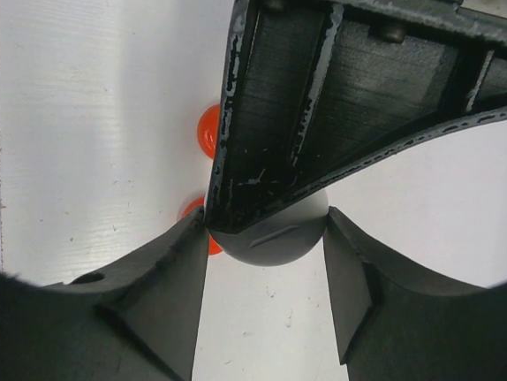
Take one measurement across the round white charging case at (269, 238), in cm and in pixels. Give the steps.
True size ~ 4.1 cm
Endpoints: (227, 254), (326, 218)
Apparent size = sqrt((326 - 227)**2 + (254 - 218)**2) = 105 px
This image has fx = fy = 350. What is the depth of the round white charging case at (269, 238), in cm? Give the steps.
Distance from the camera = focal length * true size / apparent size = 350 * 4.1 / 105 = 13.7 cm
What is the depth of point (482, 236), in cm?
52.9
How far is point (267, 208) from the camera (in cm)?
11.2
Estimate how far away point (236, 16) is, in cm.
8.2
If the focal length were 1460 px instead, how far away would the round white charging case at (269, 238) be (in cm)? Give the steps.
Distance from the camera = focal length * true size / apparent size = 1460 * 4.1 / 105 = 57.0 cm
